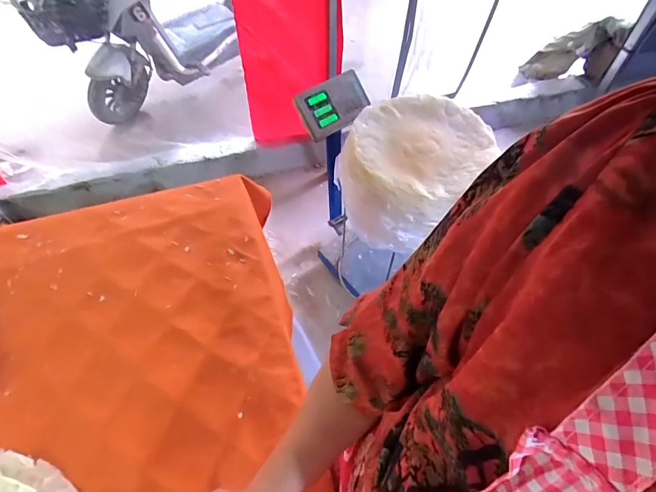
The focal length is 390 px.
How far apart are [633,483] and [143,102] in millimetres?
2484

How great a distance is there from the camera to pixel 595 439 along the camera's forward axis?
14.2 cm

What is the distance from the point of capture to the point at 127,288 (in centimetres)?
66.0

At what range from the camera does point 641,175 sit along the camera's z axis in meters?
0.14

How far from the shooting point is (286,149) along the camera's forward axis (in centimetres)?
177.6

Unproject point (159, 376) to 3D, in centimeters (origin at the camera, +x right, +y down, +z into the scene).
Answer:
(-24.8, 19.2, 57.0)

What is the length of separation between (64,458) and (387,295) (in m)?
0.49

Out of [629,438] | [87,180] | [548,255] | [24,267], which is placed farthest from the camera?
[87,180]

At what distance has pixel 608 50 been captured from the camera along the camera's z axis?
2.12 m

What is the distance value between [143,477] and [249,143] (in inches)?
61.26

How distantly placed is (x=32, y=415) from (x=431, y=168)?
0.88 m

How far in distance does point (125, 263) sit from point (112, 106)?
67.49 inches

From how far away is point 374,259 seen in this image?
1.42 m

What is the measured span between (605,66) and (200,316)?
2525mm

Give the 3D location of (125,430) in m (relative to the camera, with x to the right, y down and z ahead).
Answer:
(-0.274, 0.249, 0.526)

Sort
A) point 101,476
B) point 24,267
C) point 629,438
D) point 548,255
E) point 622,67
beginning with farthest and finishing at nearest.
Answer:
point 622,67
point 24,267
point 101,476
point 548,255
point 629,438

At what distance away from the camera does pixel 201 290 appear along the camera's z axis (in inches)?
25.88

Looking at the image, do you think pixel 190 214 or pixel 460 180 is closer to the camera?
pixel 190 214

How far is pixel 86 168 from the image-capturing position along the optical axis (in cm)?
178.1

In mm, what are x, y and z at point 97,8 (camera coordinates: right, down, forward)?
(-976, -1010, 1647)

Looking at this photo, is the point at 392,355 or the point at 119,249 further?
the point at 119,249

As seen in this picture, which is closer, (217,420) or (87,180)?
(217,420)

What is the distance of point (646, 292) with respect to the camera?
0.454ft
